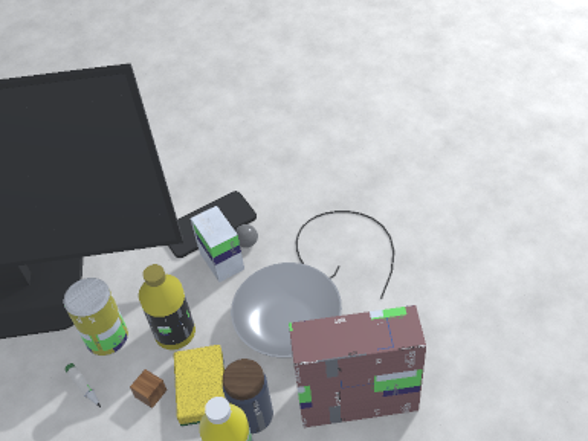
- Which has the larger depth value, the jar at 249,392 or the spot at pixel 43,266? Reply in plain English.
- The spot at pixel 43,266 lies farther out.
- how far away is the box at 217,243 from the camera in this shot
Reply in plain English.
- The camera is 121.1cm from the box at 217,243.
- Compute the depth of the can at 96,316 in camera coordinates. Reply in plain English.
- 112.7cm from the camera.
